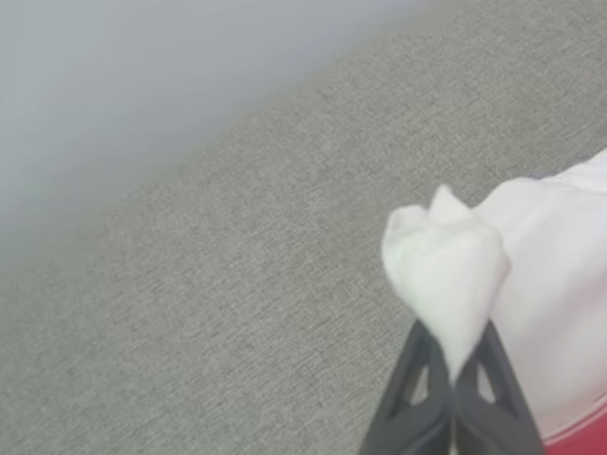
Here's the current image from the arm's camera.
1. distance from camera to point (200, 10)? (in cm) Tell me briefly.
The scene depth at point (200, 10) is 43.8 cm.
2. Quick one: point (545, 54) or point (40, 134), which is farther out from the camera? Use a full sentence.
Between point (40, 134) and point (545, 54), the greater distance from the camera belongs to point (40, 134).
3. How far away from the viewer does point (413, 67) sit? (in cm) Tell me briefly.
The scene depth at point (413, 67) is 32.2 cm.
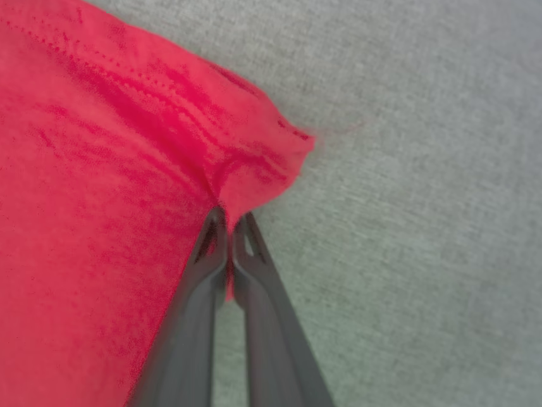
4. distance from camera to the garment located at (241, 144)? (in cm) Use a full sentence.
The scene depth at the garment located at (241, 144) is 9.8 cm.
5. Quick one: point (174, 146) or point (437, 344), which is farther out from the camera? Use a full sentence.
Between point (437, 344) and point (174, 146), the greater distance from the camera belongs to point (437, 344).
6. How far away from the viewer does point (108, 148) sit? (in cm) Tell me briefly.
The scene depth at point (108, 148) is 9.7 cm.
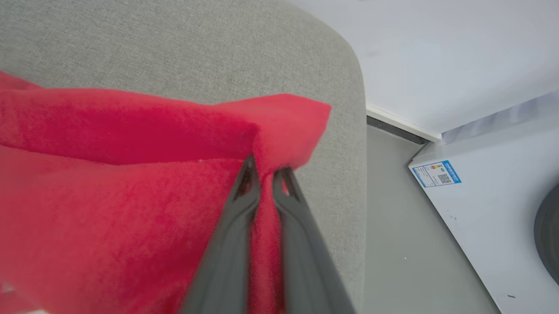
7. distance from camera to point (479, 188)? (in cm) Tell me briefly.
The scene depth at point (479, 188) is 72.9 cm.
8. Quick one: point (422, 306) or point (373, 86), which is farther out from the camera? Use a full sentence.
Between point (373, 86) and point (422, 306), the greater distance from the camera belongs to point (422, 306).
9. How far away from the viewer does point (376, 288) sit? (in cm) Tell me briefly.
The scene depth at point (376, 288) is 73.9 cm.
